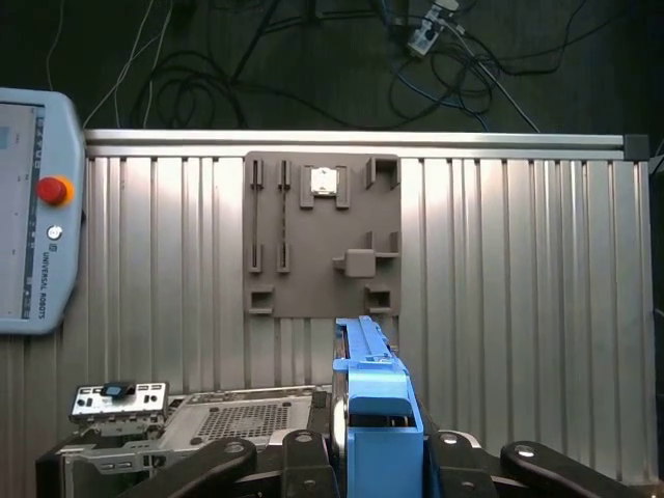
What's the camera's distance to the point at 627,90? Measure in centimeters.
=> 146.7
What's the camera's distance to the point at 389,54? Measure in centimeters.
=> 140.6
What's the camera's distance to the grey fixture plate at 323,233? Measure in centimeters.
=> 54.1
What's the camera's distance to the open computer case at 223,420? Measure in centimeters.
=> 42.9
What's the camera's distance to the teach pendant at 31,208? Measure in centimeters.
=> 49.1
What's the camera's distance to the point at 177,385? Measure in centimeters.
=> 52.9
